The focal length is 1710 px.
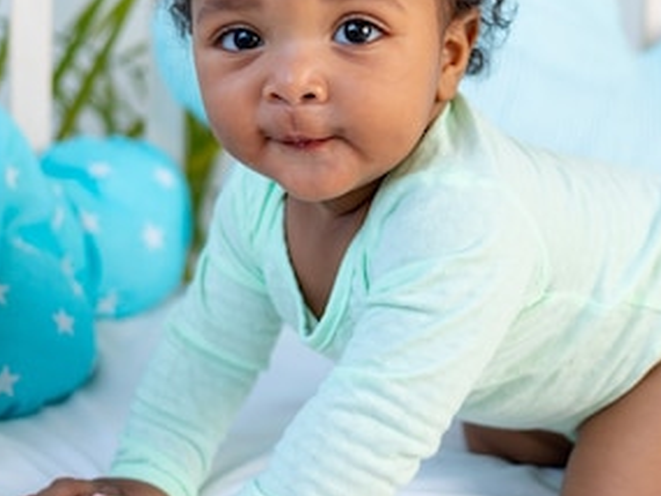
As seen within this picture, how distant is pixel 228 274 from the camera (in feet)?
3.42

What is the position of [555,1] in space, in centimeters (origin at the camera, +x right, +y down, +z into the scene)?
(20, -22, 152)

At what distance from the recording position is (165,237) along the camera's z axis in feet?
4.90

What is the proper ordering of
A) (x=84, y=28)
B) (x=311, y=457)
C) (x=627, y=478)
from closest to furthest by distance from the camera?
(x=311, y=457)
(x=627, y=478)
(x=84, y=28)

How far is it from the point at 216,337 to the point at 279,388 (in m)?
0.27

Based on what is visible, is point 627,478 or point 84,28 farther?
point 84,28

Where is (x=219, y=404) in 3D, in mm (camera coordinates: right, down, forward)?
(-68, 95, 1052)

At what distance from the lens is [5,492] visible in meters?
1.04

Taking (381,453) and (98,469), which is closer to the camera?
(381,453)

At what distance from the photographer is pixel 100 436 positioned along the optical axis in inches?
46.4

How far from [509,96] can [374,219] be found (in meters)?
0.56

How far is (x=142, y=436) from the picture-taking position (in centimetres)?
103

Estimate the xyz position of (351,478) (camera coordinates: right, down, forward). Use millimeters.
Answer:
(10, 113, 846)

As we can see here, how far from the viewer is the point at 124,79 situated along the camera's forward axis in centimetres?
231

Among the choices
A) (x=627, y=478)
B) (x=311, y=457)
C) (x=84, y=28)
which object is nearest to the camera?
(x=311, y=457)

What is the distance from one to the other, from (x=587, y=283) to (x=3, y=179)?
0.50m

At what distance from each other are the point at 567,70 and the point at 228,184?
520mm

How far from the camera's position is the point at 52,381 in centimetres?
123

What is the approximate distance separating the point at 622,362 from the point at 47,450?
39cm

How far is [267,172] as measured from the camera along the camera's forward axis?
34.6 inches

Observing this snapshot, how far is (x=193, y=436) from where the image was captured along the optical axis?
1039 millimetres

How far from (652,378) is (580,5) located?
0.60 m
